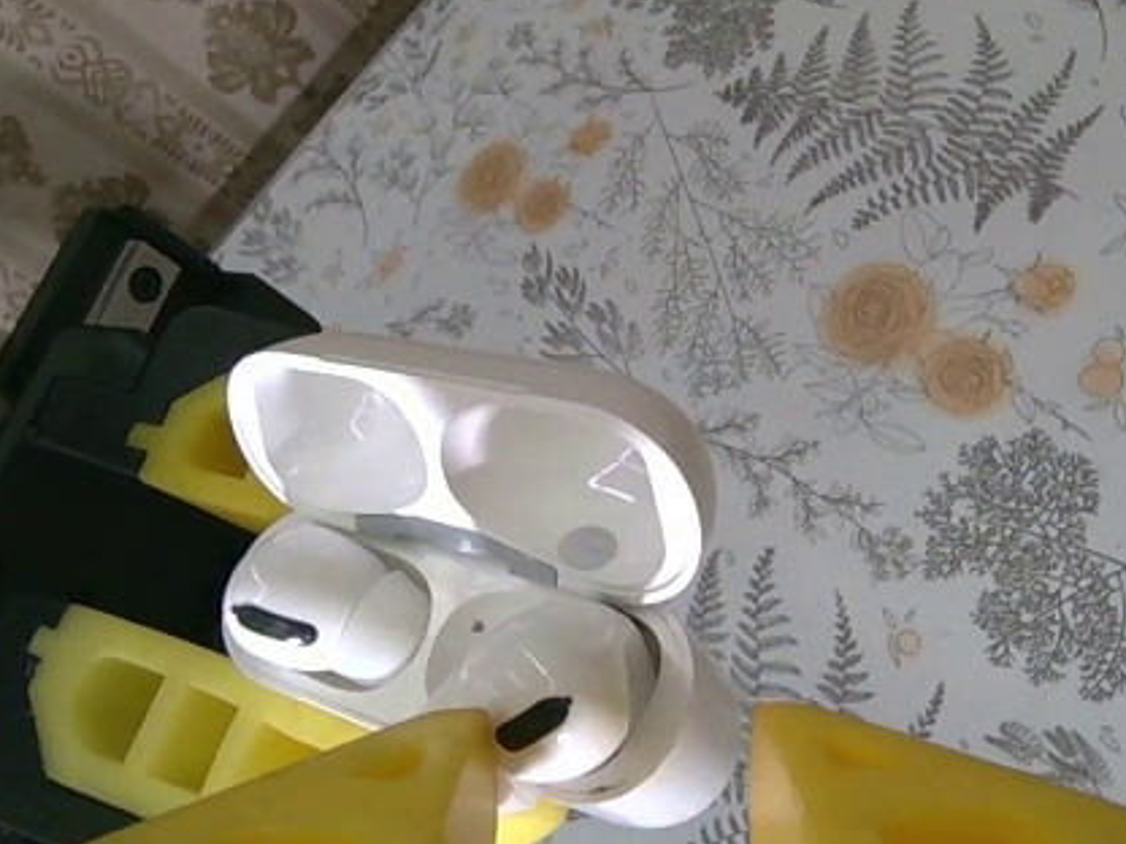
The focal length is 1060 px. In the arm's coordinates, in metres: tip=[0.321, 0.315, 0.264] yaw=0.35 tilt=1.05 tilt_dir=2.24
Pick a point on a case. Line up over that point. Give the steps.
Case: at (656, 745)
Going straight down, the gripper lands at: (642, 762)
Error right in the image ≈ 0.001 m
Error up in the image ≈ 0.002 m
Image right, in the arm's axes = (cos(yaw), sin(yaw)) = (cos(0.35), sin(0.35)) = (0.939, 0.343)
Image up, in the arm's axes = (-sin(yaw), cos(yaw)) = (-0.343, 0.939)
Move = error right * image right + error up * image up = 0.001 * (0.939, 0.343) + 0.002 * (-0.343, 0.939) = (0.000, 0.002) m
New position = tip + move = (0.321, 0.315) + (0.000, 0.002) = (0.321, 0.317) m
Distance to move = sqrt(0.000^2 + 0.002^2) = 0.002 m
Already lined up (within 0.02 m)? 0.002 < 0.02, so yes
